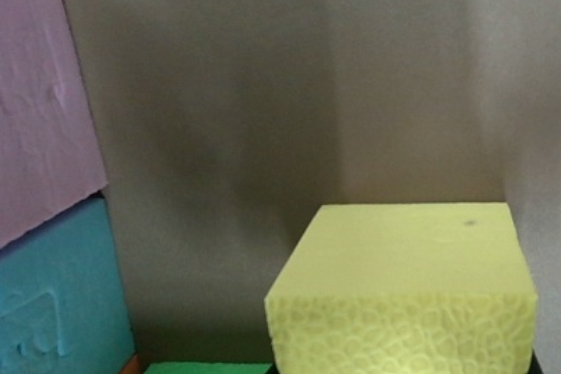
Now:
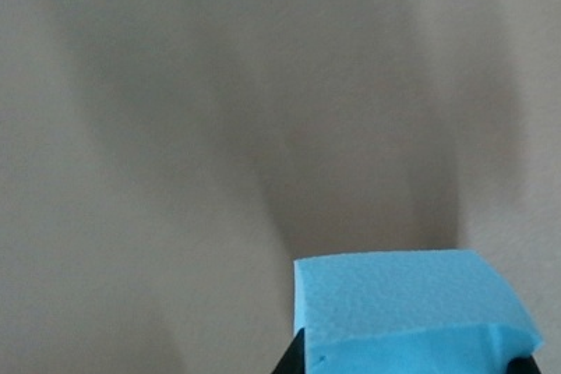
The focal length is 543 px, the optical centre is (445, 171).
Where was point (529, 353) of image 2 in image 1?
on the gripper
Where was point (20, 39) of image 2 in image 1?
out of view
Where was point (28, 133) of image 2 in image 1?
out of view
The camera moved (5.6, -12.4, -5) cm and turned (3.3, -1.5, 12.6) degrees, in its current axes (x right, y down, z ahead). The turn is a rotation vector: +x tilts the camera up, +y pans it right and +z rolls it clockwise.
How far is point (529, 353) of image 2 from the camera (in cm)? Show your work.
Match in image 1: it moves with the camera, so can't triangulate
Estimated depth: about 14.0 cm
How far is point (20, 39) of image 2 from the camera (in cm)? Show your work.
Match in image 1: out of view, so can't triangulate
Estimated depth: about 17.3 cm
